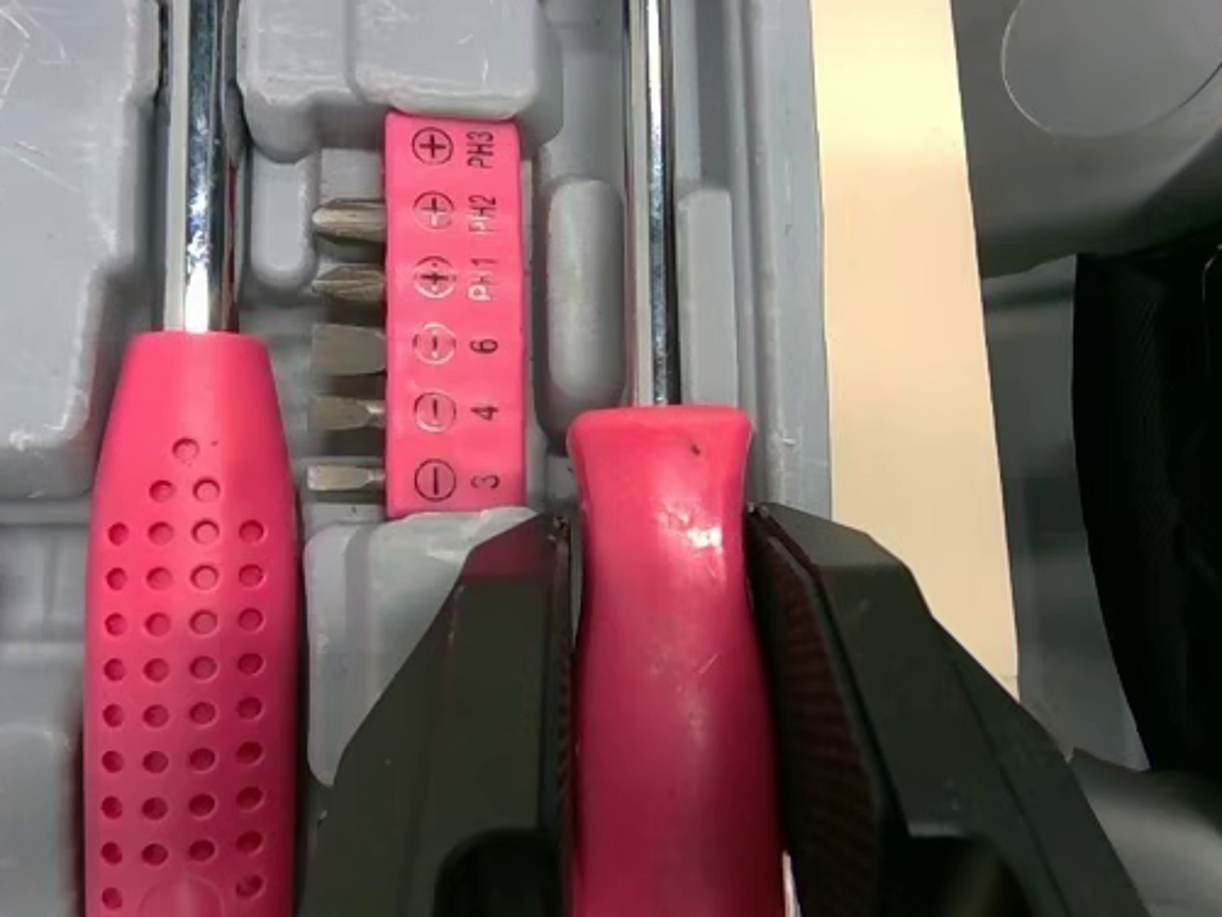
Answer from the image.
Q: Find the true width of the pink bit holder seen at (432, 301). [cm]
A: 1.7 cm.
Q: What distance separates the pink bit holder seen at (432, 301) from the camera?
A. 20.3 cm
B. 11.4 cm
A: B. 11.4 cm
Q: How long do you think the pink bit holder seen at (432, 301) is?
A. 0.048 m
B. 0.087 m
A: A. 0.048 m
